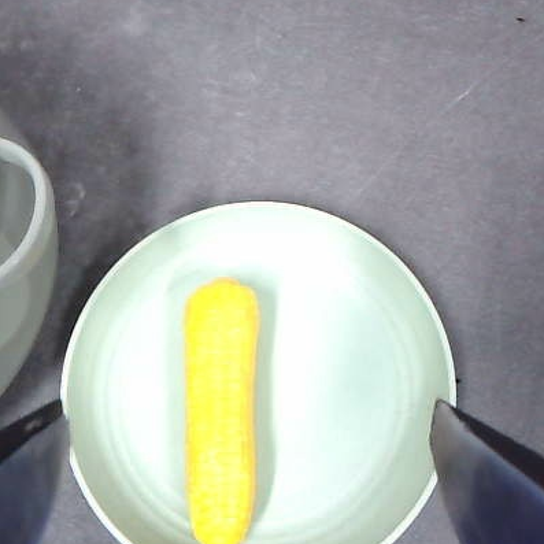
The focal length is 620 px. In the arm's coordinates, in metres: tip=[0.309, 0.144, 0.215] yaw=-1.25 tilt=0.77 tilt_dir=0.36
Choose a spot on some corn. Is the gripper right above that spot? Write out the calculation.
Corn: at (222, 414)
Spot straight below the gripper: (262, 497)
Offset right in the picture ~ -0.019 m
Offset up in the picture ~ 0.035 m
Picture right, in the arm's axes = (cos(yaw), sin(yaw)) = (cos(-1.25), sin(-1.25)) = (0.315, -0.949)
Picture up, in the arm's axes = (-sin(yaw), cos(yaw)) = (0.949, 0.315)
Move = offset right * picture right + offset up * picture up = -0.019 * (0.315, -0.949) + 0.035 * (0.949, 0.315) = (0.027, 0.029) m
New position = tip + move = (0.309, 0.144) + (0.027, 0.029) = (0.336, 0.173) m
Length of the move = sqrt(0.027**2 + 0.029**2) = 0.040 m
Lined up (within 0.02 m)? 0.040 >= 0.02, so no
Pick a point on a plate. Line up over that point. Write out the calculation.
Plate: at (377, 355)
Spot straight below the gripper: (262, 497)
Offset right in the picture ~ 0.063 m
Offset up in the picture ~ 0.074 m
Picture right, in the arm's axes = (cos(yaw), sin(yaw)) = (cos(-1.25), sin(-1.25)) = (0.315, -0.949)
Picture up, in the arm's axes = (-sin(yaw), cos(yaw)) = (0.949, 0.315)
Move = offset right * picture right + offset up * picture up = 0.063 * (0.315, -0.949) + 0.074 * (0.949, 0.315) = (0.090, -0.036) m
New position = tip + move = (0.309, 0.144) + (0.090, -0.036) = (0.399, 0.108) m
Length of the move = sqrt(0.090**2 + (-0.036)**2) = 0.097 m
Already lined up (within 0.02 m)? 0.097 >= 0.02, so no
